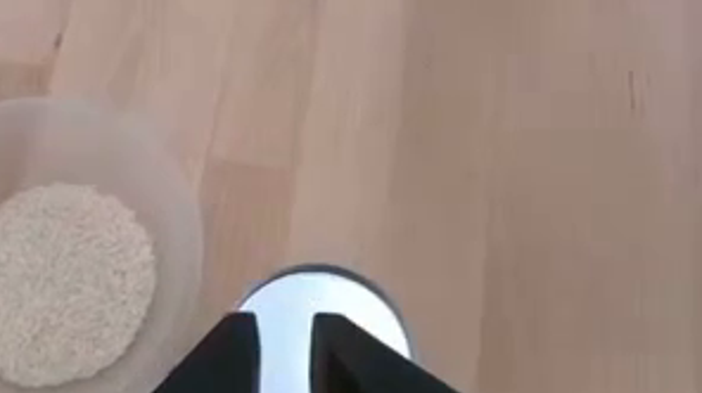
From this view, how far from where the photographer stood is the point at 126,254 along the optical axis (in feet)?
1.157

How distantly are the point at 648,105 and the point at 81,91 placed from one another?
0.292 m

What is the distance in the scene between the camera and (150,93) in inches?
15.72

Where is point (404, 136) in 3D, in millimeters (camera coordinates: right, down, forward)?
(25, -31, 400)

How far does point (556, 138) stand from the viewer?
0.405 meters

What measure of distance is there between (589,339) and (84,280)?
0.234 meters

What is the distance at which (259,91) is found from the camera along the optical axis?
40.4cm

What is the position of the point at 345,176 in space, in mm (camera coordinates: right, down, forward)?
(-5, -10, 390)

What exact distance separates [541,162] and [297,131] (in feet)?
0.399

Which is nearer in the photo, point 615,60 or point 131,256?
point 131,256

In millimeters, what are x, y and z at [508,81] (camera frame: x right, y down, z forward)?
(78, -59, 415)

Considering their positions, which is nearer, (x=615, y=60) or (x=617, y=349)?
(x=617, y=349)

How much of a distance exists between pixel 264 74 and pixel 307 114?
33 millimetres

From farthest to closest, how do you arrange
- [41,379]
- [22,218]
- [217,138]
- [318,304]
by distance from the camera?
[217,138] → [22,218] → [41,379] → [318,304]

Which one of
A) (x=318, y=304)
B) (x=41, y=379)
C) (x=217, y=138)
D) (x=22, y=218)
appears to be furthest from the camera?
(x=217, y=138)

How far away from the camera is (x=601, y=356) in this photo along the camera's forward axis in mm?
366

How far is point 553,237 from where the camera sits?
1.265 feet

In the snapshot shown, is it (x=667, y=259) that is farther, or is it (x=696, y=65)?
(x=696, y=65)

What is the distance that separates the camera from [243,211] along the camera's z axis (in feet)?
1.243

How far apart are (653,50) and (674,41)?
1.3 cm

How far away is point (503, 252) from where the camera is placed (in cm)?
38.1

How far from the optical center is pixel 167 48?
41.0cm

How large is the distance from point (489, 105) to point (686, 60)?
4.07 inches
